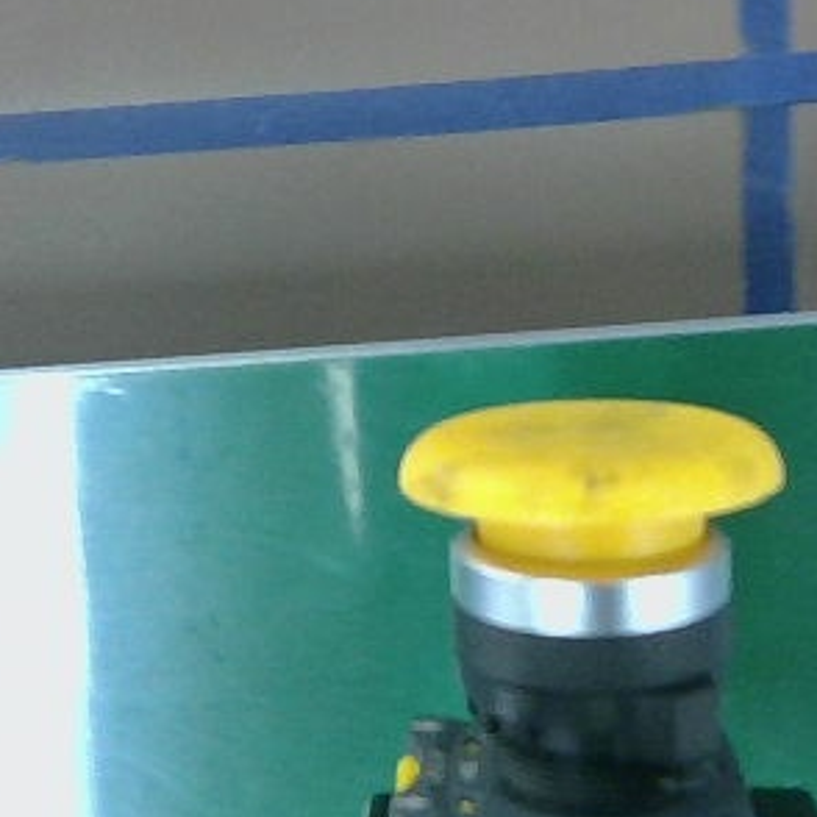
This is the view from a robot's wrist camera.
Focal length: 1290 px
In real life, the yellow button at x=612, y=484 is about 4.2cm long.
